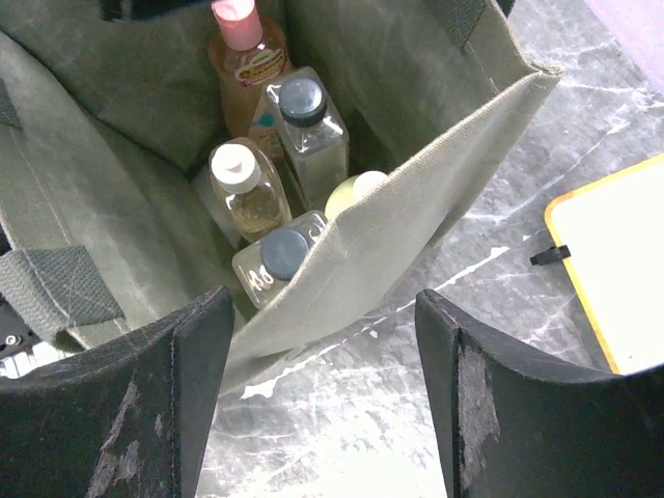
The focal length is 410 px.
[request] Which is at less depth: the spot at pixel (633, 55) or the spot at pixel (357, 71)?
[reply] spot at pixel (357, 71)
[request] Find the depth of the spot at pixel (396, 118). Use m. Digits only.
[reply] 0.291
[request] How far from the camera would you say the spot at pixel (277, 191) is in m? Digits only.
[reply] 0.319
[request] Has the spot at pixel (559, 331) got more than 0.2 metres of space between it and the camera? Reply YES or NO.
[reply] YES
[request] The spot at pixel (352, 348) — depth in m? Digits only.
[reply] 0.426
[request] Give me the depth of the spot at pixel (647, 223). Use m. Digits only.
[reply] 0.381
